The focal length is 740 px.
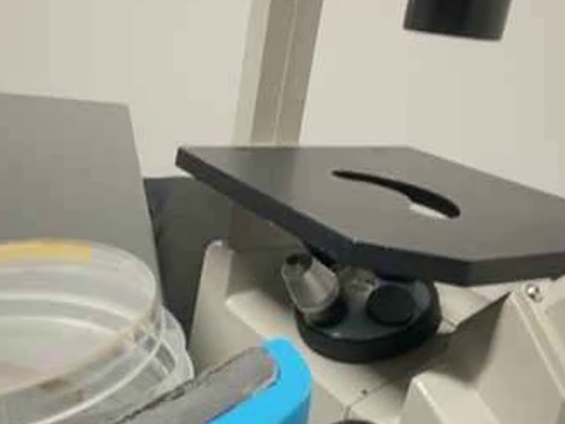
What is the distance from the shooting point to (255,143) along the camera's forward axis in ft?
1.57

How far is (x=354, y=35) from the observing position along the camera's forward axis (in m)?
1.06

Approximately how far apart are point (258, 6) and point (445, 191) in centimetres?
16.2

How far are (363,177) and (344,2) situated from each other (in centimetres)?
67.8

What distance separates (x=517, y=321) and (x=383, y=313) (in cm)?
8.0

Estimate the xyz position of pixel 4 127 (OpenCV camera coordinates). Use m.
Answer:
(-0.197, -0.060, 0.519)

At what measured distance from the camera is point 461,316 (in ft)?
1.32

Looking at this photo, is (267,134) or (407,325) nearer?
(407,325)

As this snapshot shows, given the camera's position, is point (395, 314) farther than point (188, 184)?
No

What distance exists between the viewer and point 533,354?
0.30 metres

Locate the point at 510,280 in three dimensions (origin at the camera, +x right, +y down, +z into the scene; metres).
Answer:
(0.090, 0.028, 0.308)

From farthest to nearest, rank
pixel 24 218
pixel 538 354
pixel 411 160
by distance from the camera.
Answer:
pixel 411 160
pixel 24 218
pixel 538 354

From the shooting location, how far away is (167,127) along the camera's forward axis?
110.8 centimetres

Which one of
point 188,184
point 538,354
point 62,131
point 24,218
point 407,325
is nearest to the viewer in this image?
point 538,354

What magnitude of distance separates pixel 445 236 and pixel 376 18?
785 millimetres

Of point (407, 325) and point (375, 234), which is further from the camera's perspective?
point (407, 325)

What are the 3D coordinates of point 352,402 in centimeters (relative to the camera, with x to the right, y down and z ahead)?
(3.3, 9.0, 35.2)

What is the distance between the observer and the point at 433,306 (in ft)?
1.27

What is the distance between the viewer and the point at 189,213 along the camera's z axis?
91.1 cm

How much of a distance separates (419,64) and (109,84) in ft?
1.43

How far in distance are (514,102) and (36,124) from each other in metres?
0.47

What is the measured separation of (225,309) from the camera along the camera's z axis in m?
0.44

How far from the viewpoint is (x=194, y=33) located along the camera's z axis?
1073 millimetres
